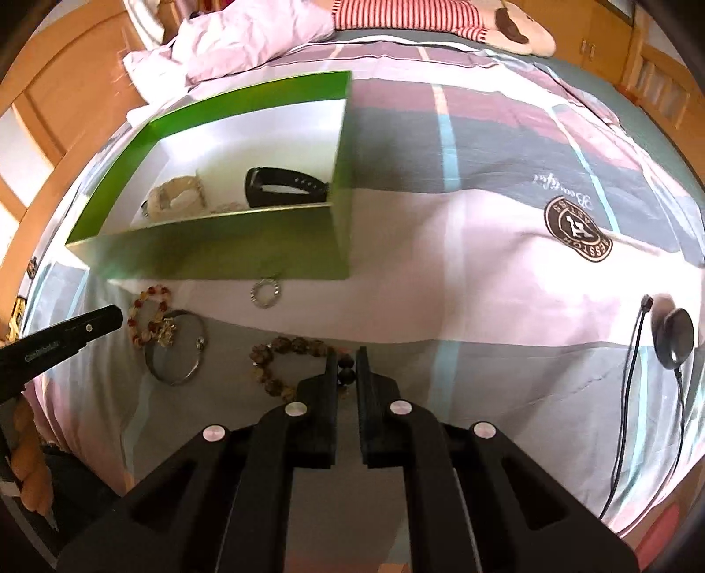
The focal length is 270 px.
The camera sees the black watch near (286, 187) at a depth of 21 centimeters.
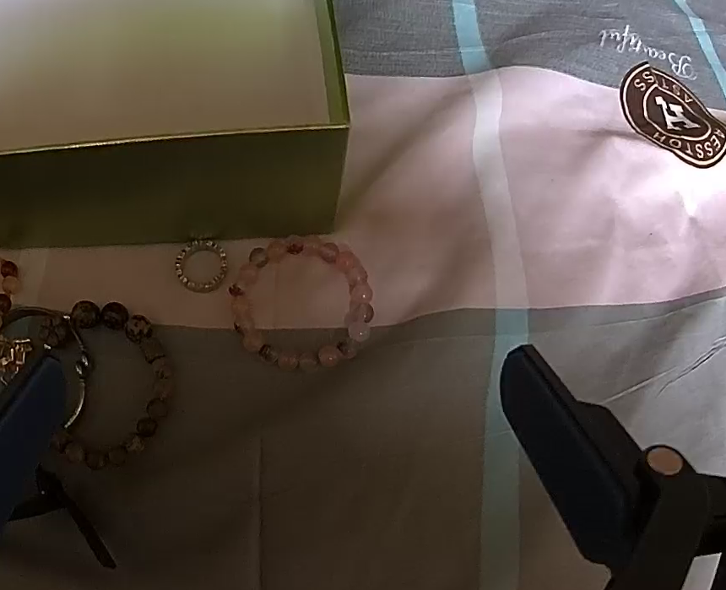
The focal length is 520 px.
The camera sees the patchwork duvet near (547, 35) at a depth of 27 centimeters.
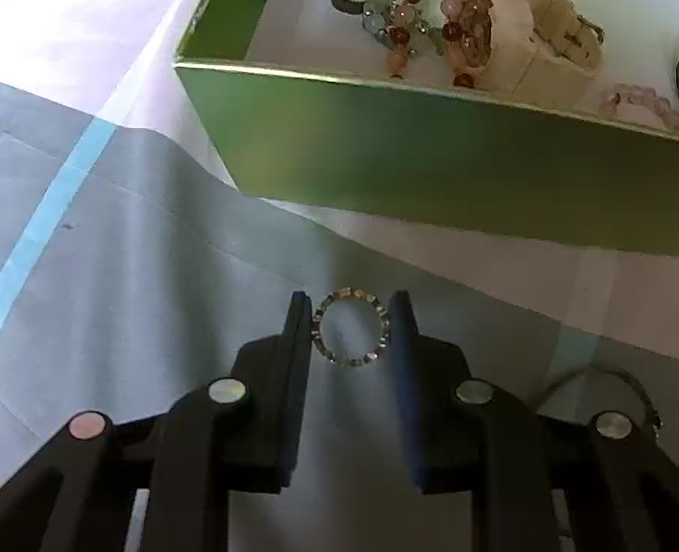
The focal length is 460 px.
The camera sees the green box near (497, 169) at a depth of 11 centimeters.
